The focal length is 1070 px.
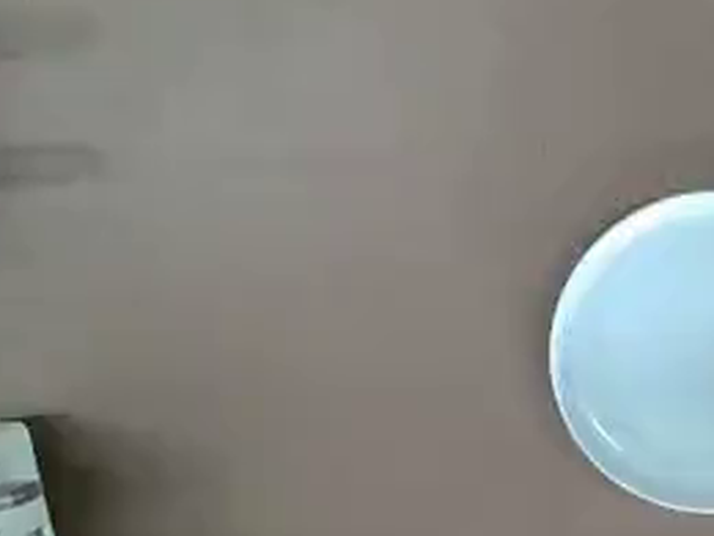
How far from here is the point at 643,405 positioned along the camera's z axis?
0.60m

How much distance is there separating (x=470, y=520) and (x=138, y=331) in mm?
228

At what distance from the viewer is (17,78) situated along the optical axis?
657mm

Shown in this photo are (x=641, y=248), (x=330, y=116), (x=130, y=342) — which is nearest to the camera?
(x=641, y=248)

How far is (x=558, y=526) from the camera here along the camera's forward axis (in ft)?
2.04

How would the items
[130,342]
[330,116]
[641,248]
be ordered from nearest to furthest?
[641,248]
[330,116]
[130,342]

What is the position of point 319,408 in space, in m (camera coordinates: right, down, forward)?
(-0.020, 0.084, 0.644)

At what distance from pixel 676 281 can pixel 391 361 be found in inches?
6.80

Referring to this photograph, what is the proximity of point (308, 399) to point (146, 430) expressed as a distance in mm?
102

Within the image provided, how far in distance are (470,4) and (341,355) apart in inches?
8.46

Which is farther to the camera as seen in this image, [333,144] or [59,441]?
[59,441]

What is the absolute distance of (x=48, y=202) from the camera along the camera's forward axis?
0.66 m

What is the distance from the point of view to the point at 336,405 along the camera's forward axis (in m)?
0.64

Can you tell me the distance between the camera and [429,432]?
63.2cm

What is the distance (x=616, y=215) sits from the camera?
1.950 ft

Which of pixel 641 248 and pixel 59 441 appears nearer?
pixel 641 248

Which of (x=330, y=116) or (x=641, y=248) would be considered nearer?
(x=641, y=248)

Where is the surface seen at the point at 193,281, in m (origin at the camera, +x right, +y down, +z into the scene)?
(-0.093, 0.009, 0.651)

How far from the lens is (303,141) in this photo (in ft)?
2.06

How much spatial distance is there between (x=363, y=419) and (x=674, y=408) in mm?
183

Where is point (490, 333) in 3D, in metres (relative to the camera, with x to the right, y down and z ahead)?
(0.078, 0.039, 0.618)

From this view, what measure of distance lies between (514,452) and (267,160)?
222 millimetres

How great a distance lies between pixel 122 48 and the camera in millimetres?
642
